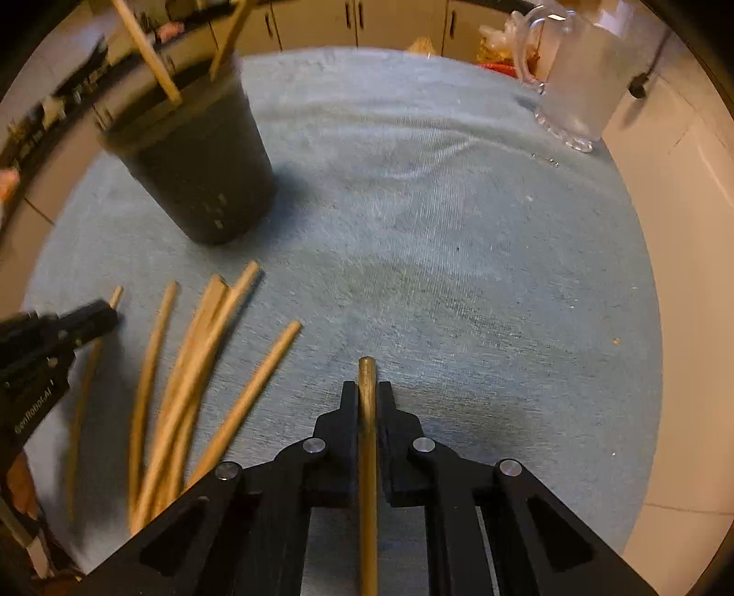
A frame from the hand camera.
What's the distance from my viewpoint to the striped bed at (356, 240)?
I don't see the striped bed anywhere in the frame.
Can you see the chopstick? Yes or no?
Yes.
Range to the surface at (525, 283)?
Approx. 14 cm.
What depth does the camera see the surface at (448, 349) at?
Approx. 13 cm.
